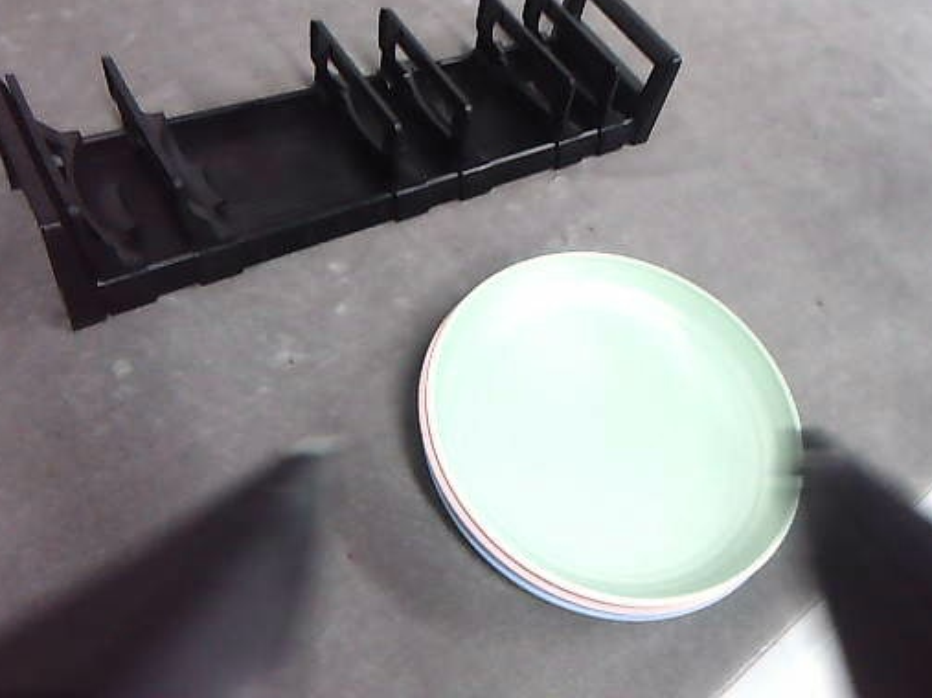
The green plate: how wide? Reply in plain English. About 20.3 cm.
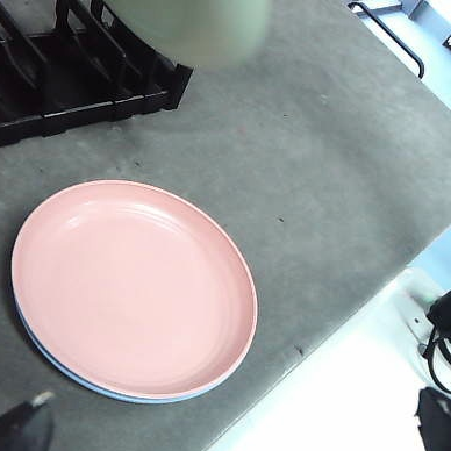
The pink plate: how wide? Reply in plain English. About 20.0 cm.
